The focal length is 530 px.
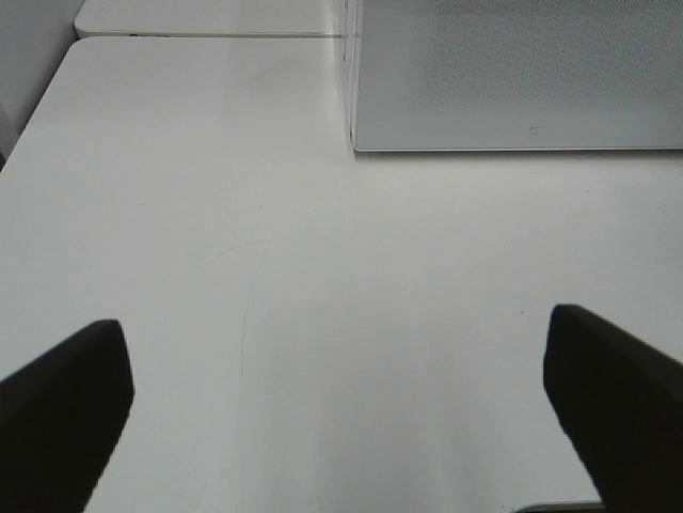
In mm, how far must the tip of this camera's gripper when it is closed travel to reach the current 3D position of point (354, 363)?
282

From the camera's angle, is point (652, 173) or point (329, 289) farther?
point (652, 173)

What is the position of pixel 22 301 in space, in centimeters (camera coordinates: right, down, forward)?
(-25.3, 5.5, 42.6)

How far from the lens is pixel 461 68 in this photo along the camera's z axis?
1.541 feet

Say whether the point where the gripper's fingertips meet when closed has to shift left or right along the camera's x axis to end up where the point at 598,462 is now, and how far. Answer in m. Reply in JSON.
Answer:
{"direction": "right", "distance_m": 0.050}

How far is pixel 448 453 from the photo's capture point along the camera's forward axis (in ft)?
1.160

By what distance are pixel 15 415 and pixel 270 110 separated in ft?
1.791

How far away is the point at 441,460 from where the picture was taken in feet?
1.151

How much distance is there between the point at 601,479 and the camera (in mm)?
103

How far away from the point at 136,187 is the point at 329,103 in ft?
0.773

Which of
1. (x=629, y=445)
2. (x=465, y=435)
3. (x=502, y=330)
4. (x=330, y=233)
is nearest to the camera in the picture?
(x=629, y=445)

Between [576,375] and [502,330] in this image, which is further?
[502,330]

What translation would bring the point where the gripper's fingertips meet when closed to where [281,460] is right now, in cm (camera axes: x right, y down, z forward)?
(-3.8, 11.7, 22.8)

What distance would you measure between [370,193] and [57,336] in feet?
0.963

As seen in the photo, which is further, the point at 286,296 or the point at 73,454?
the point at 286,296

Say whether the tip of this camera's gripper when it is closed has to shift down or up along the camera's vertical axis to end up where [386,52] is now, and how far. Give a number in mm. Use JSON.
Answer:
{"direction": "up", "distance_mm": 185}

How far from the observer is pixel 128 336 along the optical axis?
407 mm

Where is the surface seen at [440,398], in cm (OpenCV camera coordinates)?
(7.2, 11.8, 37.9)

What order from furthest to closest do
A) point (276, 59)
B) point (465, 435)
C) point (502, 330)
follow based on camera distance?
point (276, 59), point (502, 330), point (465, 435)

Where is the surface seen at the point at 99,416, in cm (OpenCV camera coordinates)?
(-4.8, 3.7, 10.7)

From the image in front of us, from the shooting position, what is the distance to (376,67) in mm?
459

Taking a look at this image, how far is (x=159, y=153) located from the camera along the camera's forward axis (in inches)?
21.60

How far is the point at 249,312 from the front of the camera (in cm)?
42.2

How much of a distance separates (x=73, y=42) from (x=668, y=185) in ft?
2.409

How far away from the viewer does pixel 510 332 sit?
1.362 feet

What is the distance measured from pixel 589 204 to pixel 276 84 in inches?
14.60

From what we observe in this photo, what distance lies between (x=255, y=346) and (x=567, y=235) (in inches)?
11.62
